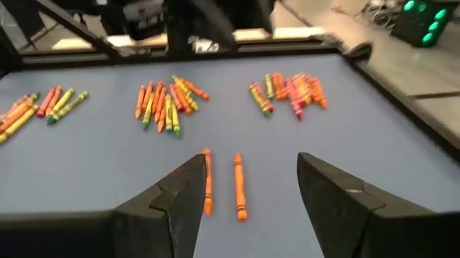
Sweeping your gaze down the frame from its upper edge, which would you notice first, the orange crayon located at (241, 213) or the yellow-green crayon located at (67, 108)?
the yellow-green crayon
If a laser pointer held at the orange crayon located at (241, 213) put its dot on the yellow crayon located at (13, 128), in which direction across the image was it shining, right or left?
left
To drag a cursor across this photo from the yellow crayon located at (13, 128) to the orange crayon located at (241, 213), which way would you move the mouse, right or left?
right
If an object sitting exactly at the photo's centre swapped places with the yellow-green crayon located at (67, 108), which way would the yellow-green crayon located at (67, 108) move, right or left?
right
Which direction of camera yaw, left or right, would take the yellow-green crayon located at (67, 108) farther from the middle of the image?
right
